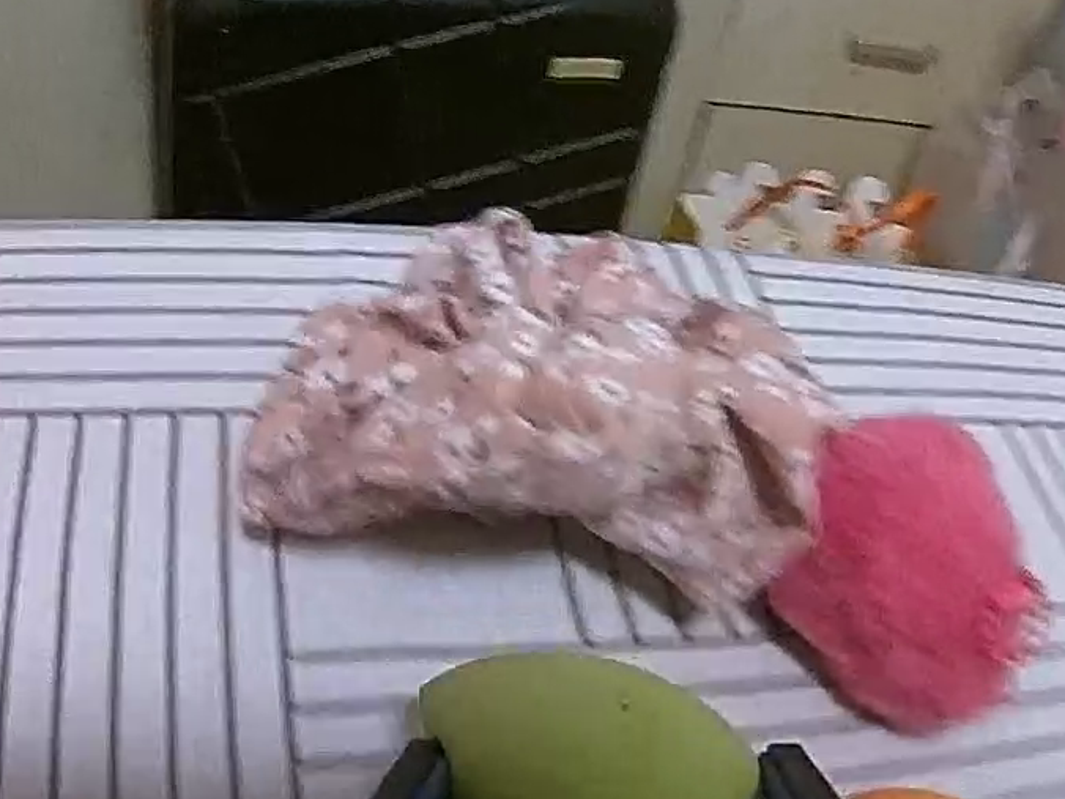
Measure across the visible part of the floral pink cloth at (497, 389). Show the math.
True size ~ 8.9 cm
Opposite edges: (292, 353), (816, 446)
Apparent size = sqrt((816 - 292)**2 + (446 - 353)**2) = 532 px
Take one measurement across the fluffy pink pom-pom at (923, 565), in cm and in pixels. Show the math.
True size ~ 4.7 cm
Opposite edges: (785, 623), (1015, 528)
Apparent size = sqrt((1015 - 785)**2 + (623 - 528)**2) = 249 px
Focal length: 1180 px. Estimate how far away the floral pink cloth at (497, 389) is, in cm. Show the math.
Distance from the camera = focal length * true size / apparent size = 1180 * 8.9 / 532 = 19.7 cm
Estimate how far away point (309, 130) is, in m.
0.716
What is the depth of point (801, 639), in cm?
22.7
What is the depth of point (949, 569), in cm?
20.1
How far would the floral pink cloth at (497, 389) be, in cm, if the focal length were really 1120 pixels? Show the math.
Distance from the camera = focal length * true size / apparent size = 1120 * 8.9 / 532 = 18.7 cm
